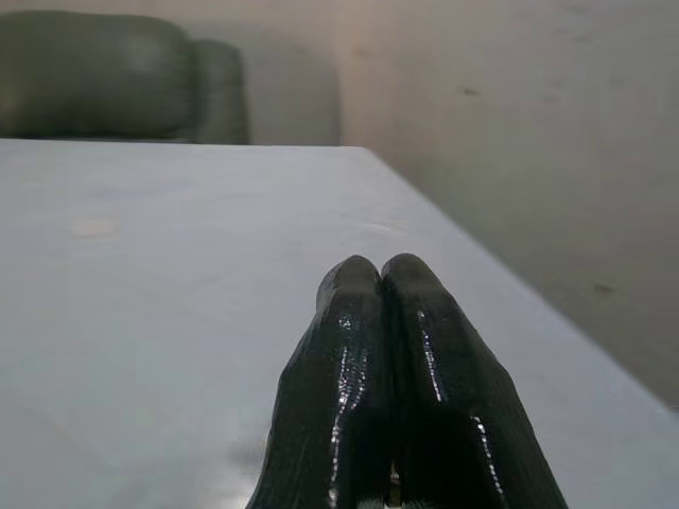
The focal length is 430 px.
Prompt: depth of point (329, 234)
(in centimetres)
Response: The picture puts point (329, 234) at a depth of 43.1 cm.

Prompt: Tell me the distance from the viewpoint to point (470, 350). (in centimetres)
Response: The distance between the lens and point (470, 350) is 6.5 cm.

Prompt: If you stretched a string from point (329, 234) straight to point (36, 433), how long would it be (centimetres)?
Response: Point (329, 234) and point (36, 433) sit about 28.3 cm from each other.

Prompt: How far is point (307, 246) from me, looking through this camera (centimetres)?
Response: The camera is separated from point (307, 246) by 40.3 cm.

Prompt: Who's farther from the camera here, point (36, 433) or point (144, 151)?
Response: Of point (36, 433) and point (144, 151), the one farther from the camera is point (144, 151).

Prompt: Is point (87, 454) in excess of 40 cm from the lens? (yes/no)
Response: No

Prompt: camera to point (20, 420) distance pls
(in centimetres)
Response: The scene depth at point (20, 420) is 20.9 cm.

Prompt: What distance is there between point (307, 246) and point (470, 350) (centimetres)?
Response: Measured in 3D, the distance from point (307, 246) to point (470, 350) is 34.1 cm.

